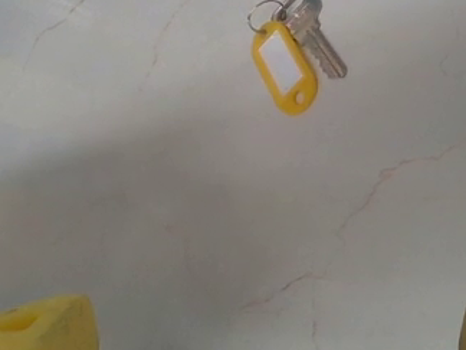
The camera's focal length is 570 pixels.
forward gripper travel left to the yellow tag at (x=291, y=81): 0.157 metres
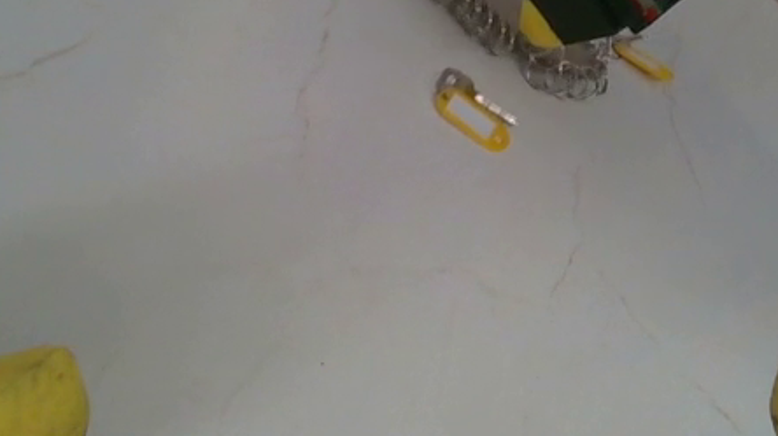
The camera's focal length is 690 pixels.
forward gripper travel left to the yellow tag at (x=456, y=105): 0.287 metres
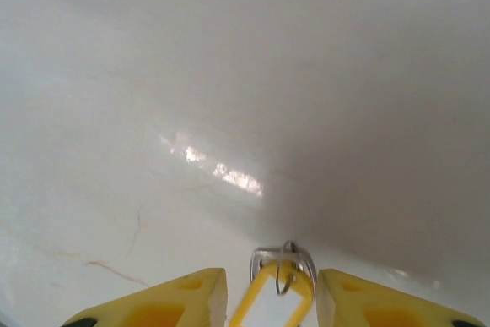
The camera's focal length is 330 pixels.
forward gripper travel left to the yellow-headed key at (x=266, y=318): 0.015 metres
